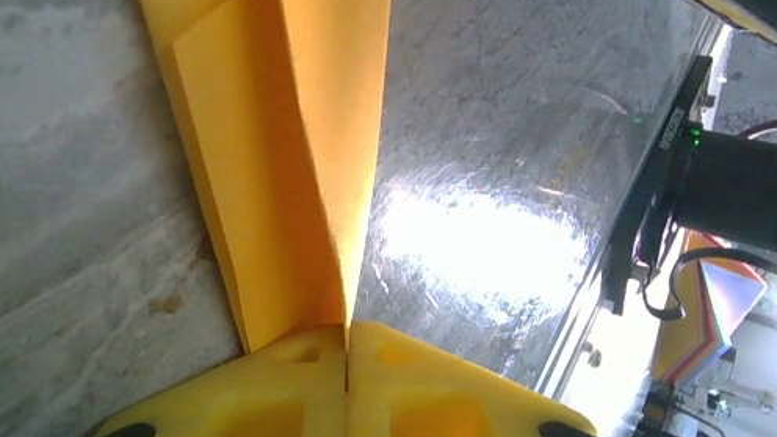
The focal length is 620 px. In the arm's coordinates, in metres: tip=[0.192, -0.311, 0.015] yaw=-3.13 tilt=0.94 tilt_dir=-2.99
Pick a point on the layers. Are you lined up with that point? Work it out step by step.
Layers: at (295, 68)
Where the gripper would land if lowered vertically: (314, 346)
Gap right in the image ≈ -0.008 m
Gap up in the image ≈ 0.047 m
Image right, in the arm's axes = (cos(yaw), sin(yaw)) = (cos(-3.13), sin(-3.13)) = (-1.000, -0.012)
Image up, in the arm's axes = (-sin(yaw), cos(yaw)) = (0.012, -1.000)
Move = gap right × image right + gap up × image up = -0.008 × (-1.000, -0.012) + 0.047 × (0.012, -1.000) = (0.009, -0.047) m
Target = tip + move = (0.192, -0.311) + (0.009, -0.047) = (0.201, -0.358) m
Distance to move = √(0.009² + (-0.047)²) = 0.048 m
Lined up (within 0.02 m)? 0.048 ≥ 0.02, so no
